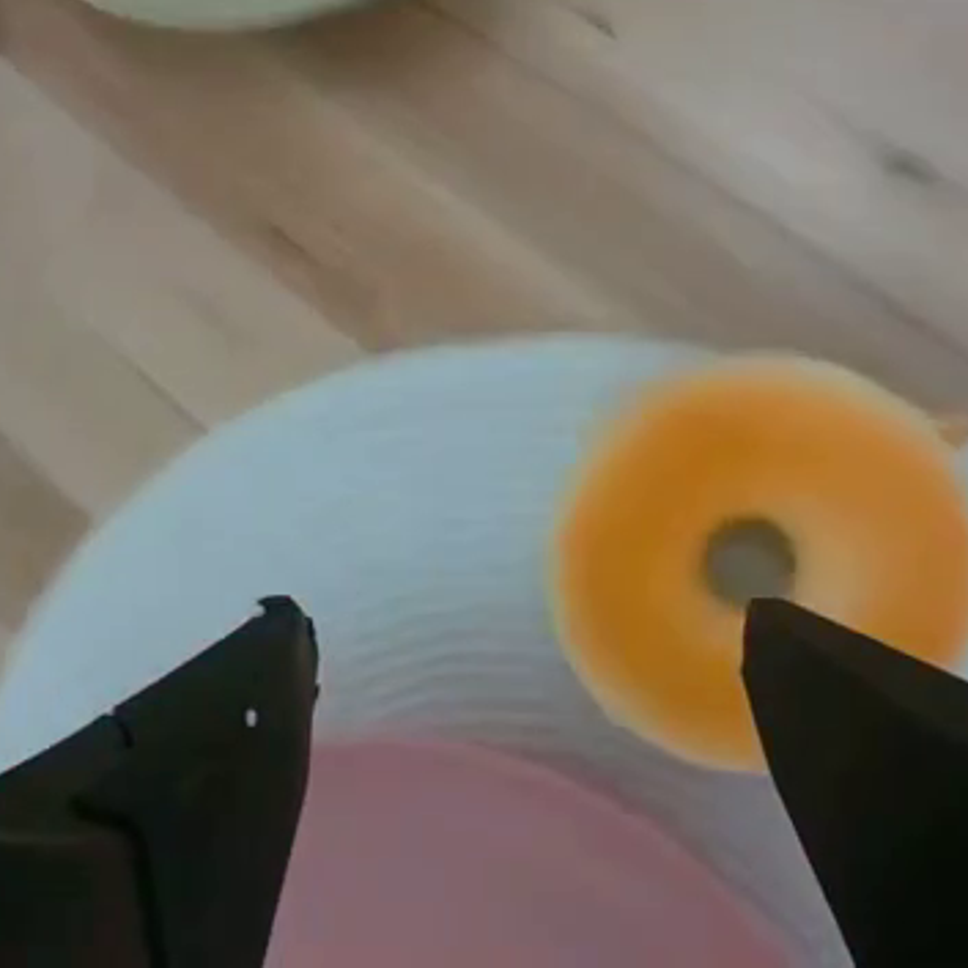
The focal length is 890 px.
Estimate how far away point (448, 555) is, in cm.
21.5
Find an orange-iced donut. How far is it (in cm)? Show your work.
Pixel: (766, 560)
Edges: (569, 653), (945, 444)
Apparent span = sqrt((945 - 569)**2 + (653 - 444)**2) = 430 px
True span ~ 7.9 cm
Distance = focal length * true span / apparent span = 890 * 7.9 / 430 = 16.4 cm
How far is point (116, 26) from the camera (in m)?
0.244
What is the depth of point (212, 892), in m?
0.073
